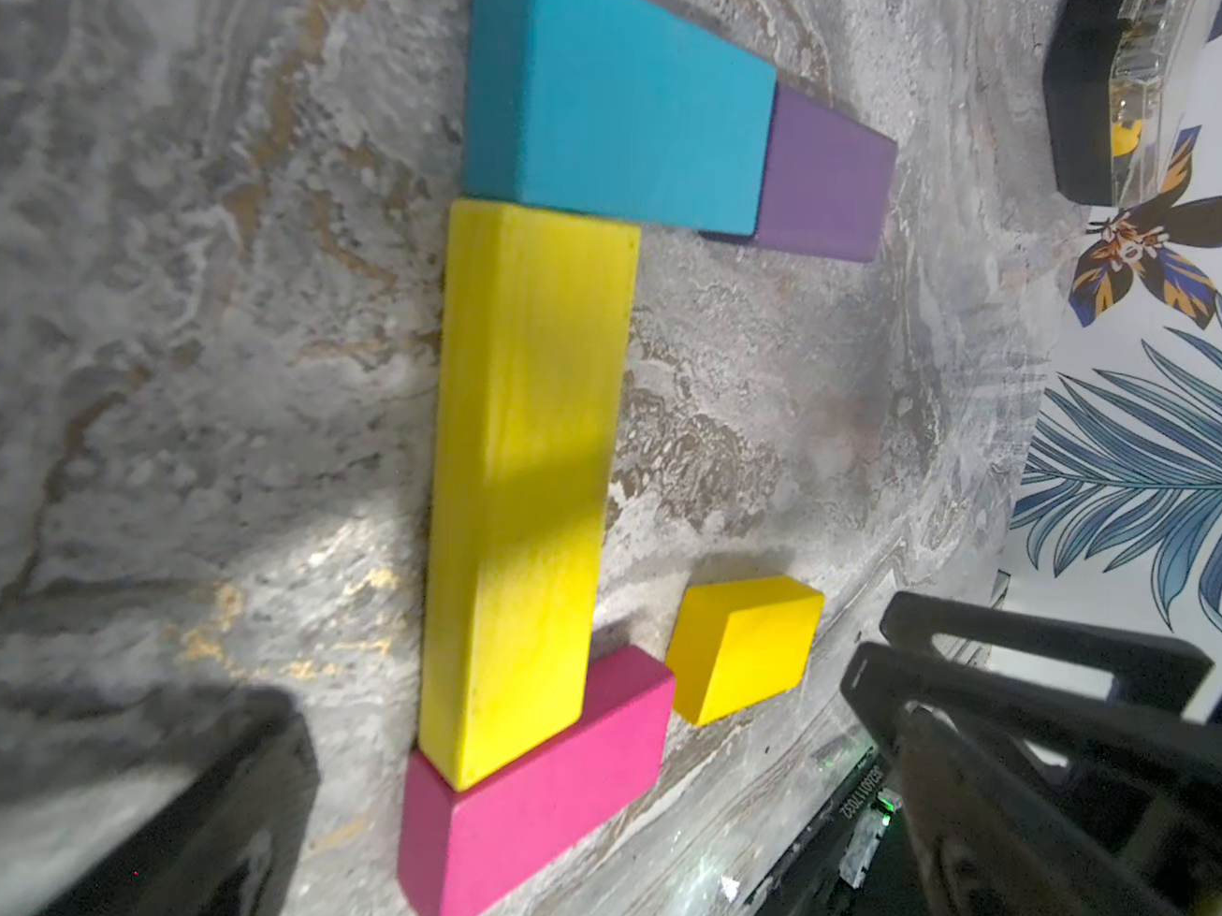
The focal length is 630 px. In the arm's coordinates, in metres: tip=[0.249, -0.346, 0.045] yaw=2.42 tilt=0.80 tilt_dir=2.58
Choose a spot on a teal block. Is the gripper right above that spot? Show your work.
Teal block: at (620, 109)
Spot straight below the gripper: (521, 685)
Offset right in the image ≈ 0.023 m
Offset up in the image ≈ 0.086 m
Image right, in the arm's axes = (cos(yaw), sin(yaw)) = (cos(2.42), sin(2.42)) = (-0.751, 0.661)
Image up, in the arm's axes = (-sin(yaw), cos(yaw)) = (-0.661, -0.751)
Move = offset right · image right + offset up · image up = 0.023 · (-0.751, 0.661) + 0.086 · (-0.661, -0.751) = (-0.074, -0.049) m
Target = tip + move = (0.249, -0.346) + (-0.074, -0.049) = (0.175, -0.395) m
Distance to move = √((-0.074)² + (-0.049)²) = 0.089 m
Lined up (within 0.02 m)? 0.089 ≥ 0.02, so no
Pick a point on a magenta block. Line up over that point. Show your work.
Magenta block: at (483, 835)
Spot straight below the gripper: (521, 685)
Offset right in the image ≈ -0.010 m
Offset up in the image ≈ -0.025 m
Image right, in the arm's axes = (cos(yaw), sin(yaw)) = (cos(2.42), sin(2.42)) = (-0.751, 0.661)
Image up, in the arm's axes = (-sin(yaw), cos(yaw)) = (-0.661, -0.751)
Move = offset right · image right + offset up · image up = -0.010 · (-0.751, 0.661) + (-0.025) · (-0.661, -0.751) = (0.024, 0.012) m
Target = tip + move = (0.249, -0.346) + (0.024, 0.012) = (0.273, -0.334) m
Distance to move = √(0.024² + 0.012²) = 0.027 m
Lined up before moving (within 0.02 m)? 0.027 ≥ 0.02, so no
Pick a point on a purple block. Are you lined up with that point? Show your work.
Purple block: at (826, 180)
Spot straight below the gripper: (521, 685)
Offset right in the image ≈ 0.088 m
Offset up in the image ≈ 0.075 m
Image right, in the arm's axes = (cos(yaw), sin(yaw)) = (cos(2.42), sin(2.42)) = (-0.751, 0.661)
Image up, in the arm's axes = (-sin(yaw), cos(yaw)) = (-0.661, -0.751)
Move = offset right · image right + offset up · image up = 0.088 · (-0.751, 0.661) + 0.075 · (-0.661, -0.751) = (-0.116, 0.002) m
Target = tip + move = (0.249, -0.346) + (-0.116, 0.002) = (0.133, -0.344) m
Distance to move = √((-0.116)² + 0.002²) = 0.116 m
Lined up (within 0.02 m)? 0.116 ≥ 0.02, so no
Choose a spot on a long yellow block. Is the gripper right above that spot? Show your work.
Long yellow block: at (539, 277)
Spot straight below the gripper: (521, 685)
Offset right in the image ≈ 0.006 m
Offset up in the image ≈ 0.065 m
Image right, in the arm's axes = (cos(yaw), sin(yaw)) = (cos(2.42), sin(2.42)) = (-0.751, 0.661)
Image up, in the arm's axes = (-sin(yaw), cos(yaw)) = (-0.661, -0.751)
Move = offset right · image right + offset up · image up = 0.006 · (-0.751, 0.661) + 0.065 · (-0.661, -0.751) = (-0.047, -0.045) m
Target = tip + move = (0.249, -0.346) + (-0.047, -0.045) = (0.202, -0.391) m
Distance to move = √((-0.047)² + (-0.045)²) = 0.065 m
Lined up (within 0.02 m)? 0.065 ≥ 0.02, so no
